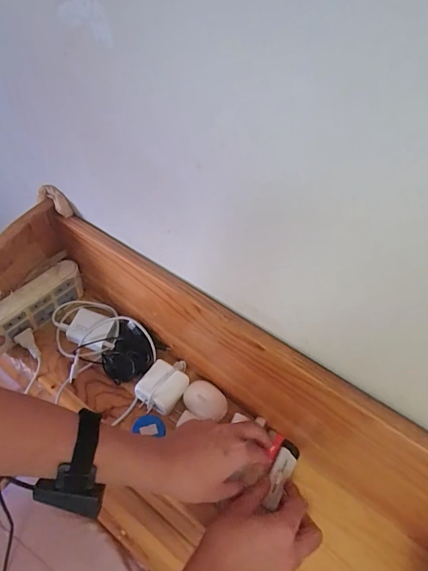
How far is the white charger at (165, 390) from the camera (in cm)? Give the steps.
Endpoints: (184, 361), (146, 406)
Real span ≈ 7.8 cm
Apparent span = sqrt((184 - 146)^2 + (406 - 361)^2) = 59 px
Focal length ≈ 380 px
Distance = focal length * real span / apparent span = 380 * 7.8 / 59 = 50.2 cm
